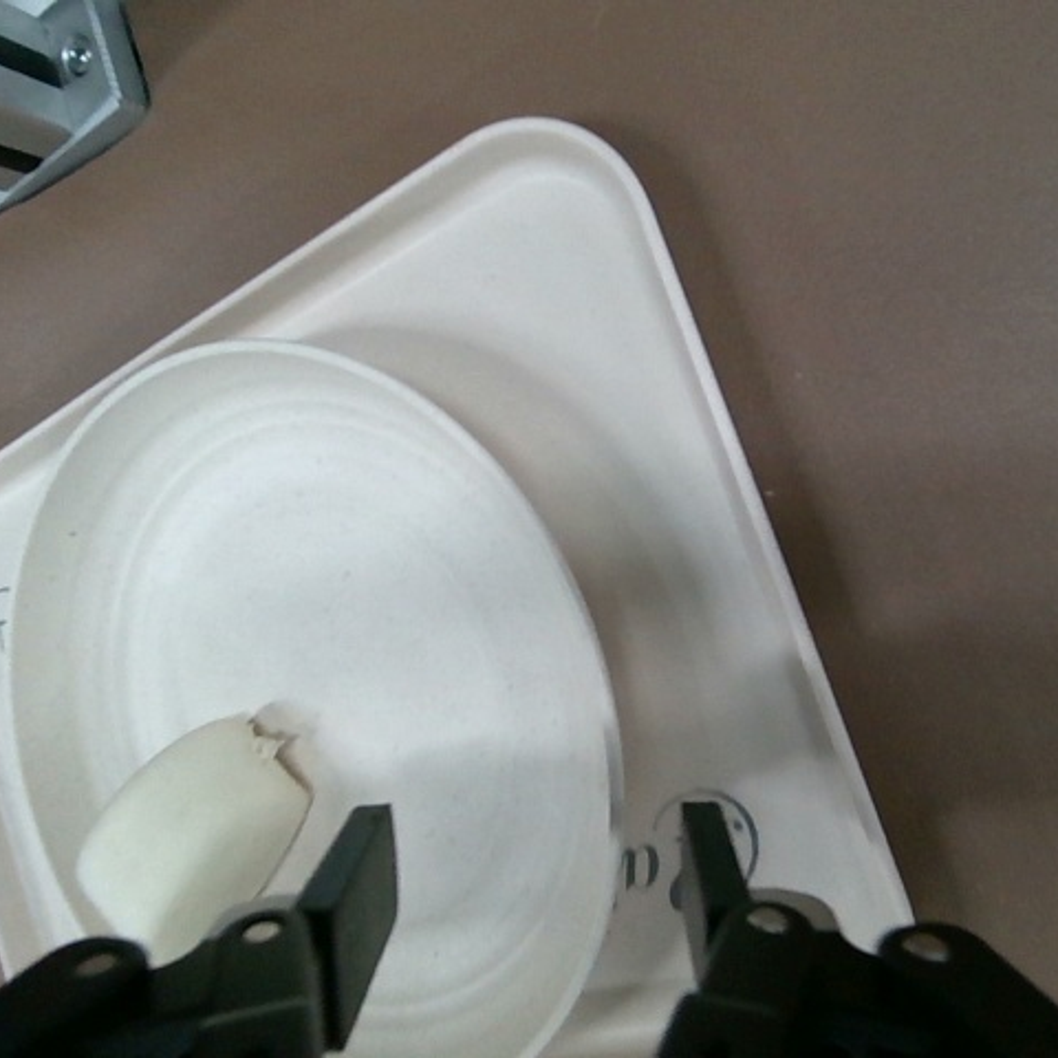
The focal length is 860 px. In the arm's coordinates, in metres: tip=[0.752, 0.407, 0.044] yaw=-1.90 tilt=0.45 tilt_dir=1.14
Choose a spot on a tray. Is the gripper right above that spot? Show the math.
Tray: at (505, 281)
Going straight down, the gripper lands at: (596, 793)
Error right in the image ≈ -0.026 m
Error up in the image ≈ 0.115 m
Image right, in the arm's axes = (cos(yaw), sin(yaw)) = (cos(-1.90), sin(-1.90)) = (-0.323, -0.946)
Image up, in the arm's axes = (-sin(yaw), cos(yaw)) = (0.946, -0.323)
Move = error right × image right + error up × image up = -0.026 × (-0.323, -0.946) + 0.115 × (0.946, -0.323) = (0.117, -0.013) m
Target = tip + move = (0.752, 0.407) + (0.117, -0.013) = (0.869, 0.394) m
Length of the move = √(0.117² + (-0.013)²) = 0.118 m
Lined up (within 0.02 m)? 0.118 ≥ 0.02, so no
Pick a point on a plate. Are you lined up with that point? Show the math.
Plate: at (274, 538)
Going straight down, the gripper lands at: (596, 793)
Error right in the image ≈ -0.102 m
Error up in the image ≈ 0.053 m
Image right, in the arm's axes = (cos(yaw), sin(yaw)) = (cos(-1.90), sin(-1.90)) = (-0.323, -0.946)
Image up, in the arm's axes = (-sin(yaw), cos(yaw)) = (0.946, -0.323)
Move = error right × image right + error up × image up = -0.102 × (-0.323, -0.946) + 0.053 × (0.946, -0.323) = (0.083, 0.079) m
Target = tip + move = (0.752, 0.407) + (0.083, 0.079) = (0.835, 0.486) m
Length of the move = √(0.083² + 0.079²) = 0.115 m
Lined up (within 0.02 m)? 0.115 ≥ 0.02, so no
